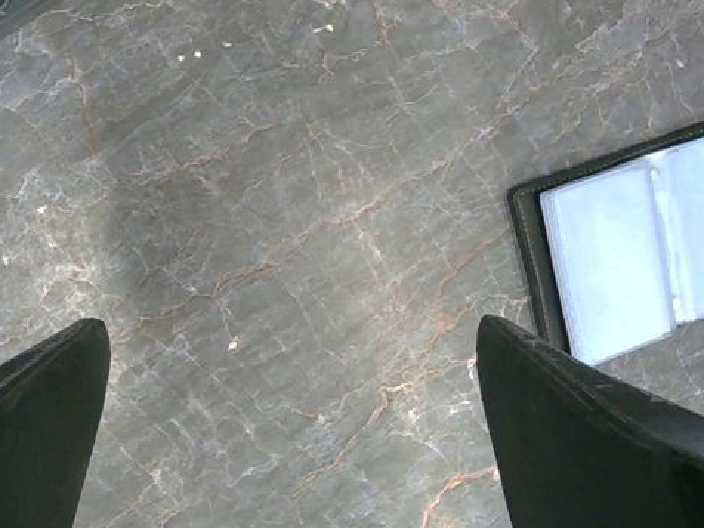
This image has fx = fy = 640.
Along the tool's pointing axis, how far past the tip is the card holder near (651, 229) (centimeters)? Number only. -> 13.5
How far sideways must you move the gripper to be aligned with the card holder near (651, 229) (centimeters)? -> right by 18.5
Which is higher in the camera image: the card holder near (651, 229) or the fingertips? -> the card holder near (651, 229)
